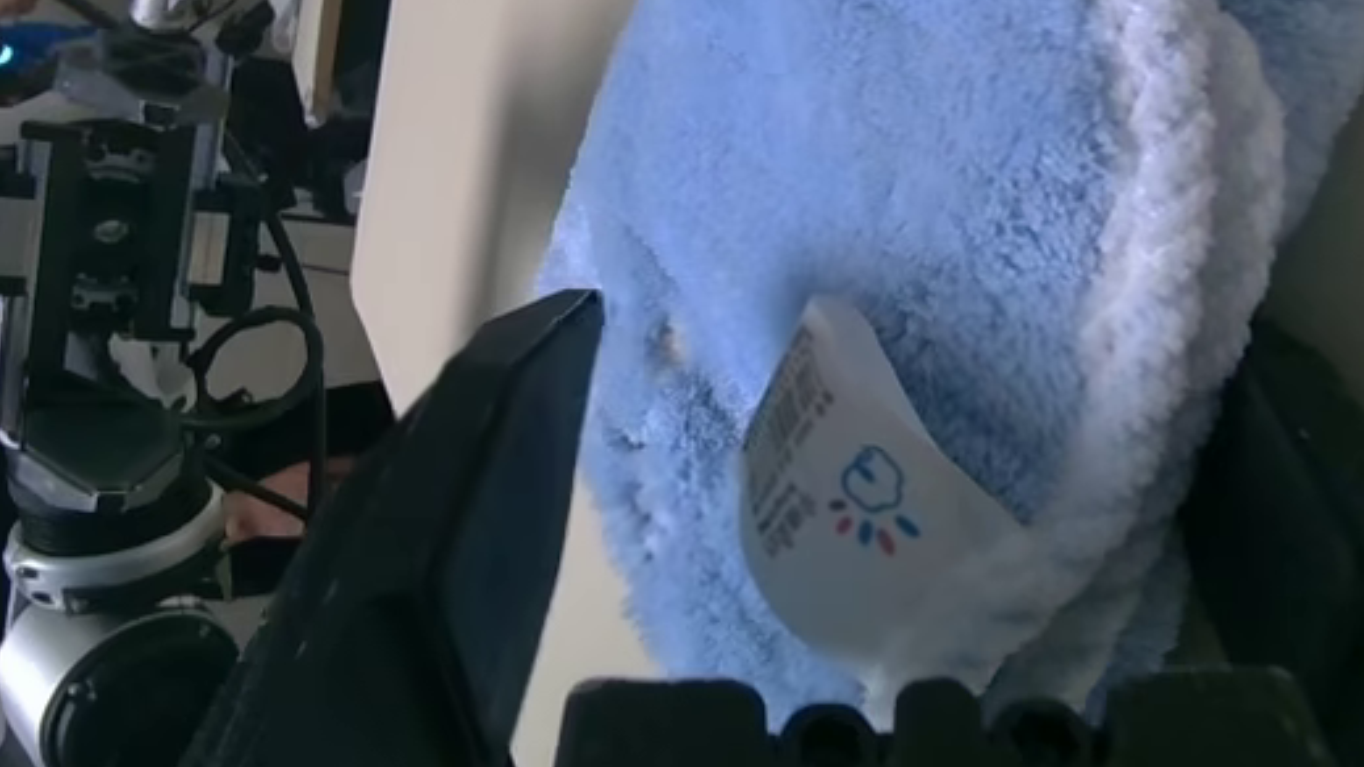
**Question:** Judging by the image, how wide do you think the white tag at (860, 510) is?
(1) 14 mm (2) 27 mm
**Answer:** 2

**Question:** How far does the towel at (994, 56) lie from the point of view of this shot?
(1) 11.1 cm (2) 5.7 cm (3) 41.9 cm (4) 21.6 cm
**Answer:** 1

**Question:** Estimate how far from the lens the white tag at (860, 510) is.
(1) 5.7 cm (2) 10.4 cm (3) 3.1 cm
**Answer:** 2

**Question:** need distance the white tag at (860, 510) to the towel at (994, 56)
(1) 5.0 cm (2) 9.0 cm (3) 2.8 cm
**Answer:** 1

